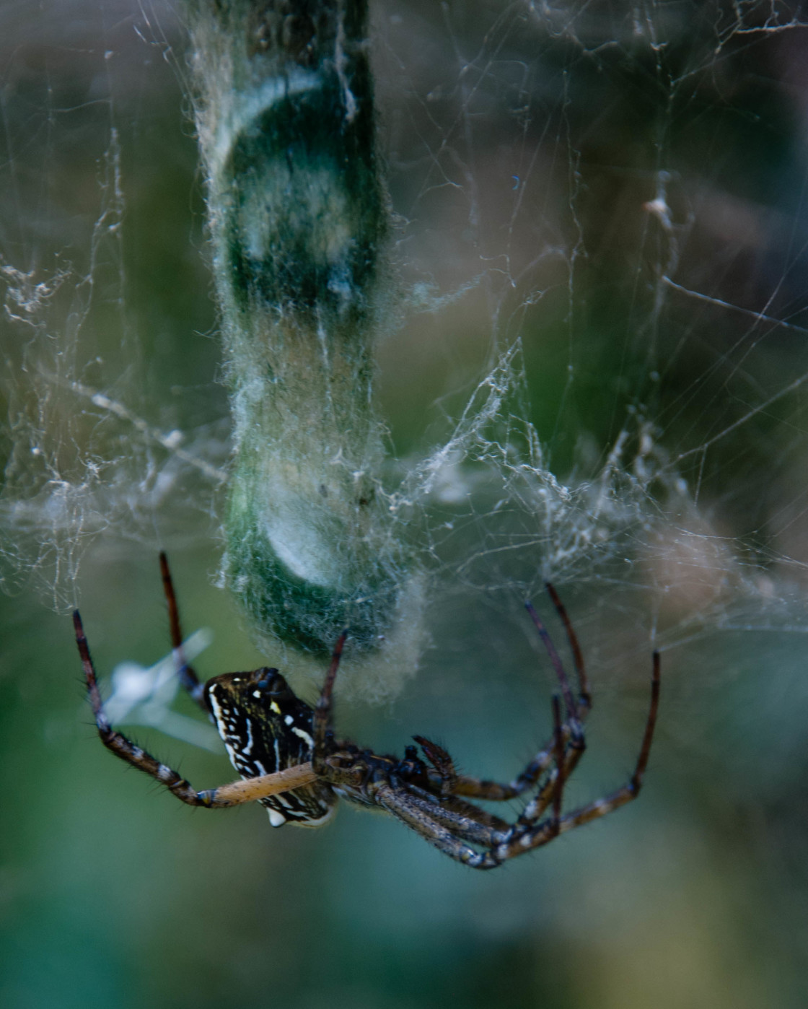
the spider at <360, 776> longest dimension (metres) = 0.040
